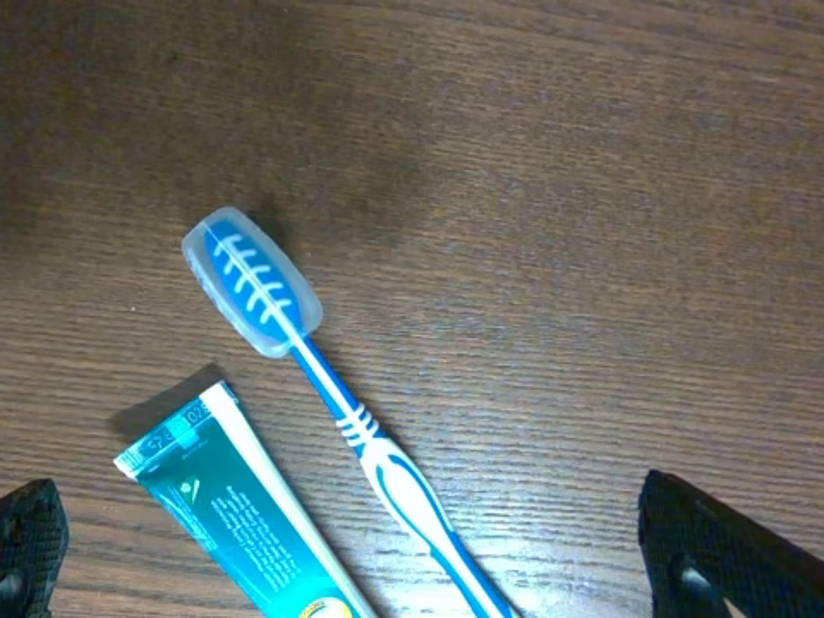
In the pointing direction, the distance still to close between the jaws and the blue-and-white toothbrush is 4.6 centimetres.
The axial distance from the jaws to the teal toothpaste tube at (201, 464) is 4.3 centimetres.
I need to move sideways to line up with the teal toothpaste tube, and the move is 3.4 centimetres to the left.
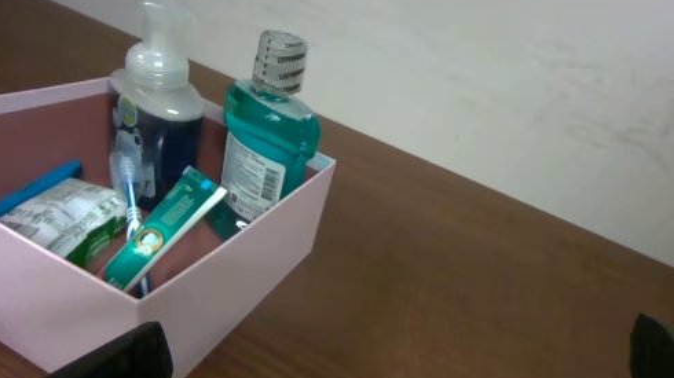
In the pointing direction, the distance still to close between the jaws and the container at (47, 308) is 9.4 centimetres.
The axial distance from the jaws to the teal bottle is 21.4 centimetres.
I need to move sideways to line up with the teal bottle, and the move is 7.6 centimetres to the left.
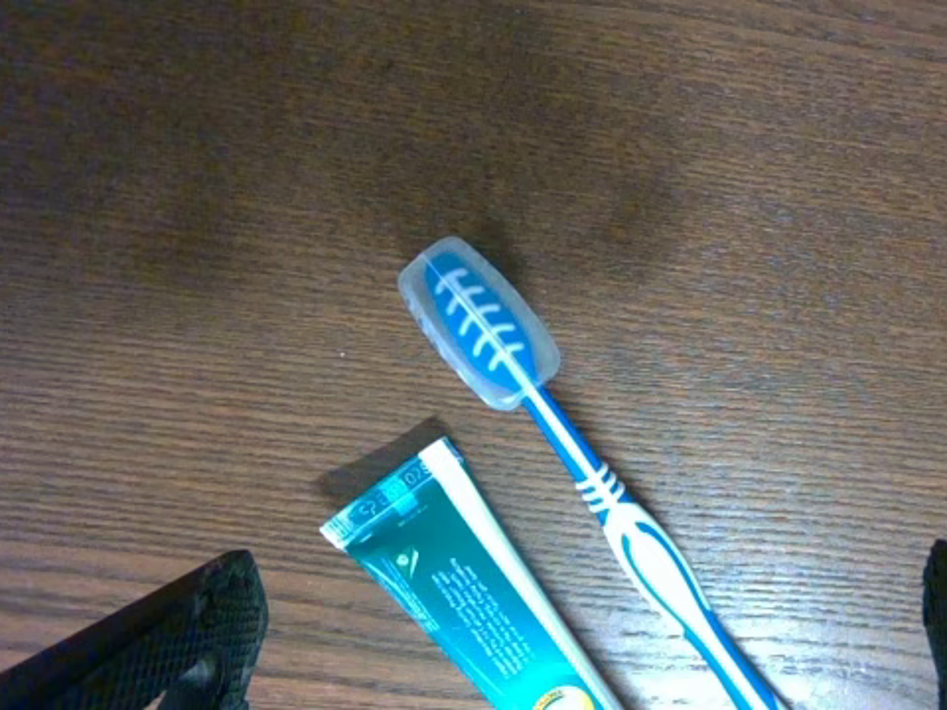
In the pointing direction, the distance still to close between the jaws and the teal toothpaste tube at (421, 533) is 4.3 centimetres.
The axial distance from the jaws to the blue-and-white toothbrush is 4.7 centimetres.
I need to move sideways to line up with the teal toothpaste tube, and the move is 3.4 centimetres to the left.
